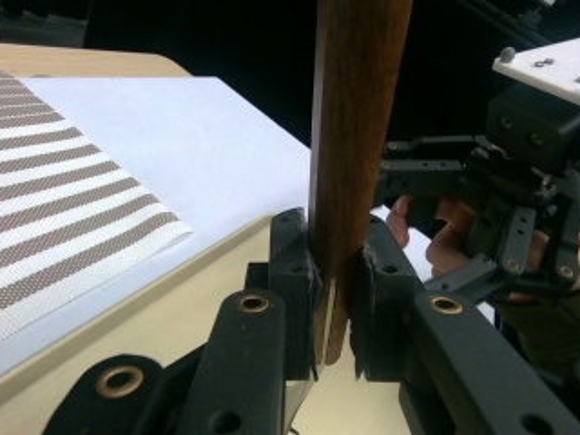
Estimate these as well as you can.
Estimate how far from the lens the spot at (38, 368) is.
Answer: 176 millimetres
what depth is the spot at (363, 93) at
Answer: 63 millimetres
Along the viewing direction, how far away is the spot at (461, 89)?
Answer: 1219 millimetres
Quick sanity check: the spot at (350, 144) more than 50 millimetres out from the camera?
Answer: yes
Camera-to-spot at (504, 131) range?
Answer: 218 millimetres
